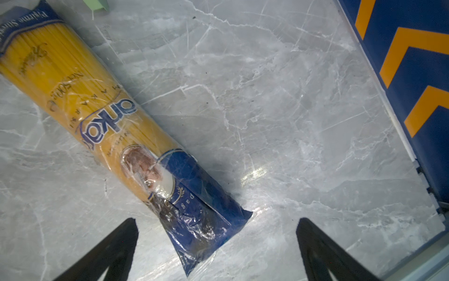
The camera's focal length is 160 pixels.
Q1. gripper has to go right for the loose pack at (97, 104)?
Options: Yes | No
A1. No

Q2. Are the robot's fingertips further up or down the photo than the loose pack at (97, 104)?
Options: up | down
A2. down

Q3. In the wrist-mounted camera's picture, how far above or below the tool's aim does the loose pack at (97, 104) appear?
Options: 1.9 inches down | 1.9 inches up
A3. 1.9 inches up

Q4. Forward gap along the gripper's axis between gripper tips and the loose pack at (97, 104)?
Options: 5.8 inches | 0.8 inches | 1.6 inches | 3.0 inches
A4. 3.0 inches

